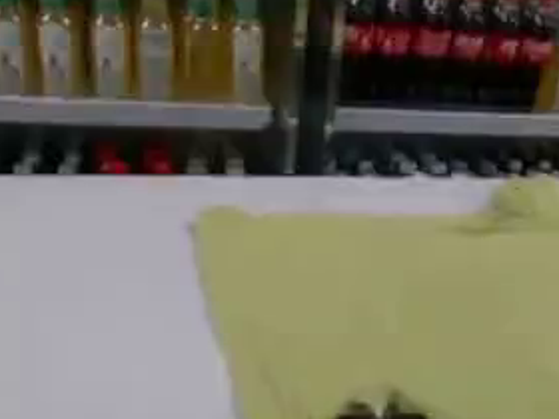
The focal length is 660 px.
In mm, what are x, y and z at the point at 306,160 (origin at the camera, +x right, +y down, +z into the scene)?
(47, -78, 1086)

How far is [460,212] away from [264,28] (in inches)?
25.73

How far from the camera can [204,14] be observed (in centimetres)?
110.5

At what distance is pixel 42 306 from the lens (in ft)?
1.359

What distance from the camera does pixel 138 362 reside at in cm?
36.9

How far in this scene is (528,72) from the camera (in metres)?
1.239

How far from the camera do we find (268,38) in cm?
114.8

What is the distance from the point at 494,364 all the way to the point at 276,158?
0.776m

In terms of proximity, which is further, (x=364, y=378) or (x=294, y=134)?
(x=294, y=134)

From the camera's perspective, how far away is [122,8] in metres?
1.079

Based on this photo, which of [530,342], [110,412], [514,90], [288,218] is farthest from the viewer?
[514,90]

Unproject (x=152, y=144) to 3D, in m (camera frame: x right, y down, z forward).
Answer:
(-0.231, -0.118, 1.264)

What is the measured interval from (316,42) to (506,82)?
0.428 meters

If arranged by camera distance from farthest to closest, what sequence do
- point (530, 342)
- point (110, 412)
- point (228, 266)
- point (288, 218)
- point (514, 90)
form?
point (514, 90) → point (288, 218) → point (228, 266) → point (530, 342) → point (110, 412)

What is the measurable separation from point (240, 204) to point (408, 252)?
0.156 meters

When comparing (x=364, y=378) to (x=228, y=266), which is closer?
(x=364, y=378)

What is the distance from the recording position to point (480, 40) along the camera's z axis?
119.4 cm

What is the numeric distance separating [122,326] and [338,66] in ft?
2.434

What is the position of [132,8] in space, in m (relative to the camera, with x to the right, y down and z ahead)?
(-0.227, -0.314, 1.090)

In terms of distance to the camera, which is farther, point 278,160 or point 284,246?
point 278,160

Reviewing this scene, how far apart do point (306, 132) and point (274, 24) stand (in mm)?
192

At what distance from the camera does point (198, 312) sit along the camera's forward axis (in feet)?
1.382

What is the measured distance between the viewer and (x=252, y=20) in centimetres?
112.1
